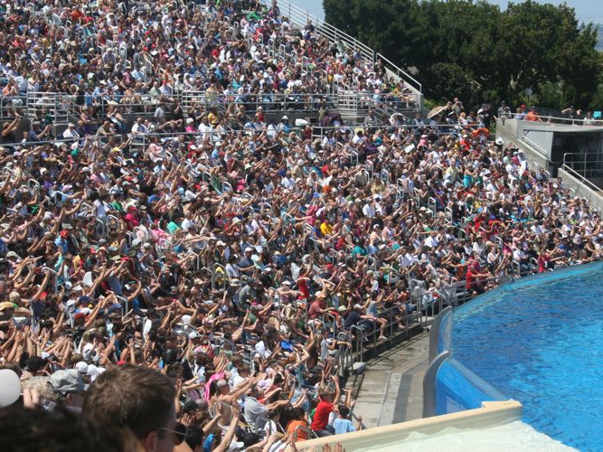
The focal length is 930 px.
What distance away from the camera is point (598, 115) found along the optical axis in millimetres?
33173

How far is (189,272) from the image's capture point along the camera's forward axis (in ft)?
44.8

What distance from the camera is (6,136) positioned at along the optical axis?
1707 centimetres

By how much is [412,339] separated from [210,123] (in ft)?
23.4

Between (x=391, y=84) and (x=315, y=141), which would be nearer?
(x=315, y=141)

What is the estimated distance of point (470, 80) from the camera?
43.9 m

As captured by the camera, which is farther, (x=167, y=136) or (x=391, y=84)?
(x=391, y=84)

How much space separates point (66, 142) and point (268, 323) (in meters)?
6.11

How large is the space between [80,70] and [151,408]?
1855 cm

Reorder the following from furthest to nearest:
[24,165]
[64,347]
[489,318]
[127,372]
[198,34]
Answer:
[198,34] > [489,318] > [24,165] > [64,347] > [127,372]

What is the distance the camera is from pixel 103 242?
12.7m

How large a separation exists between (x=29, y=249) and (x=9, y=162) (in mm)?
2711

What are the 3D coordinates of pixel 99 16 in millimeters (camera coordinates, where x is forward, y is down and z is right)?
(23992, -5369, -5171)

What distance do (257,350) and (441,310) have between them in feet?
21.3

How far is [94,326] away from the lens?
33.0 feet

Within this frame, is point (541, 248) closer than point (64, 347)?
No

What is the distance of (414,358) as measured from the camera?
15.7 m

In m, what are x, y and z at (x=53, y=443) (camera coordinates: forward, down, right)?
(1.54, 0.36, -0.41)

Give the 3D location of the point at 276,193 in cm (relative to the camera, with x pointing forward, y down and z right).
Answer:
(1821, -64, -49)

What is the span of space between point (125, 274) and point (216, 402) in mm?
5043

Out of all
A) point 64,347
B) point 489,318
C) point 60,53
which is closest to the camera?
point 64,347

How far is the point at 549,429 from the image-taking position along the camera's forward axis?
427 inches

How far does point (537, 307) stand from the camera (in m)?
18.2
